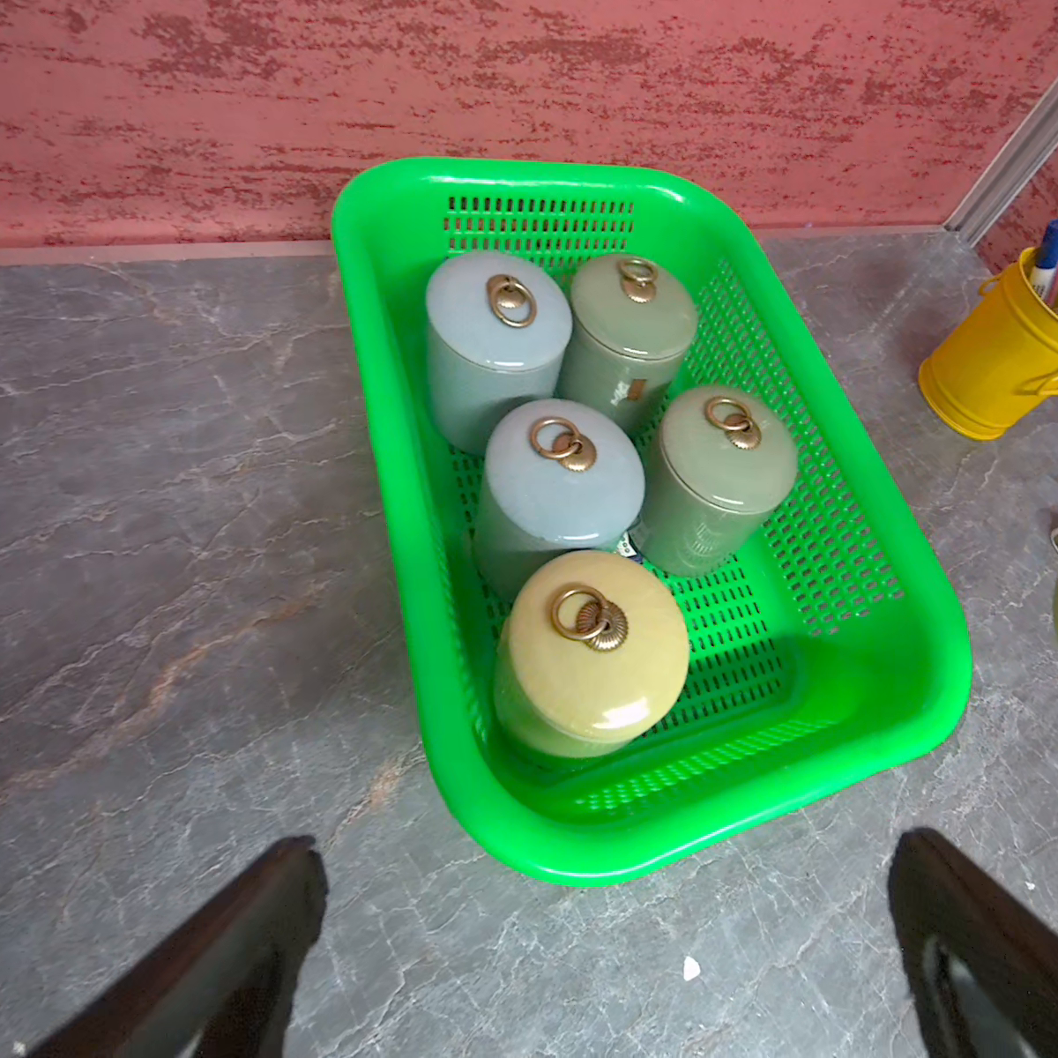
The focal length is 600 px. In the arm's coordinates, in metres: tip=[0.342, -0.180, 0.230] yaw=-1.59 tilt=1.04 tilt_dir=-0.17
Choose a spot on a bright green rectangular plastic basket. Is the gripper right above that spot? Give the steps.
Bright green rectangular plastic basket: pixel (927, 609)
Going straight down, the gripper lands at: (482, 896)
Gap right in the image ≈ 0.205 m
Gap up in the image ≈ 0.119 m
Image right, in the arm's axes = (cos(yaw), sin(yaw)) = (cos(-1.59), sin(-1.59)) = (-0.019, -1.000)
Image up, in the arm's axes = (-sin(yaw), cos(yaw)) = (1.000, -0.019)
Move = gap right × image right + gap up × image up = 0.205 × (-0.019, -1.000) + 0.119 × (1.000, -0.019) = (0.115, -0.207) m
Target = tip + move = (0.342, -0.180) + (0.115, -0.207) = (0.457, -0.387) m
Distance to move = √(0.115² + (-0.207)²) = 0.237 m
Lined up (within 0.02 m)? 0.237 ≥ 0.02, so no
